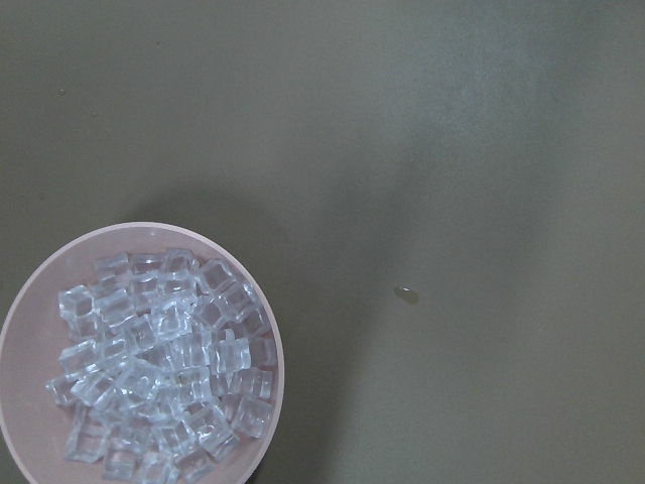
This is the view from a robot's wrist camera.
Query: Which sits closer to the camera, the spot at (x=106, y=19) or the spot at (x=120, y=308), in this frame?
Result: the spot at (x=120, y=308)
Query: What's the camera depth reading for the spot at (x=377, y=357)? No need to be exact.
Result: roughly 39 cm
Query: What is the distance between the camera and the spot at (x=349, y=161)? No need to be exact.
Result: roughly 41 cm
Query: Find the depth of the spot at (x=73, y=147). No need to be exact.
Result: roughly 43 cm
Query: Let me know whether the spot at (x=1, y=281) is farther from the camera than 20 cm. Return a boolean.
Result: true
Query: Range to the spot at (x=42, y=72)? No need to be exact.
Result: roughly 45 cm
Query: How far off is the spot at (x=349, y=161) from the spot at (x=73, y=147)? No need to be exact.
Result: roughly 26 cm
